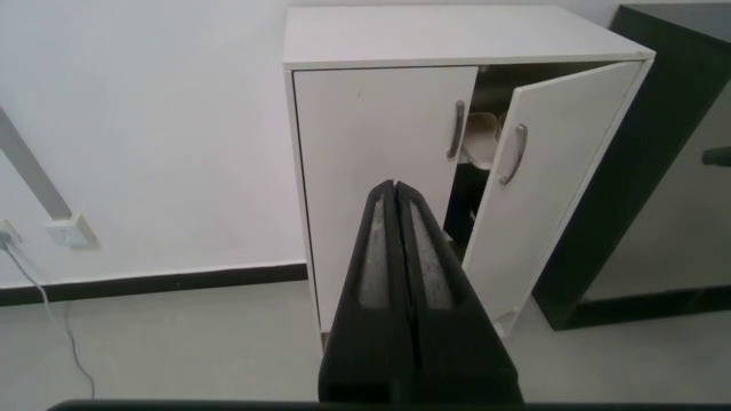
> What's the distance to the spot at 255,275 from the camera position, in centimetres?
about 107.6 centimetres
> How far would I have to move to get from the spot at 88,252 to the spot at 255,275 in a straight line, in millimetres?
about 418 millimetres
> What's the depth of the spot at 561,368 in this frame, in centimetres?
about 97.8 centimetres
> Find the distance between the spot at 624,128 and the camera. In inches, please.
about 28.0 inches
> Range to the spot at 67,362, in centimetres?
about 94.2 centimetres
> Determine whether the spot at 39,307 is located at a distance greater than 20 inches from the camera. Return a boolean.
true
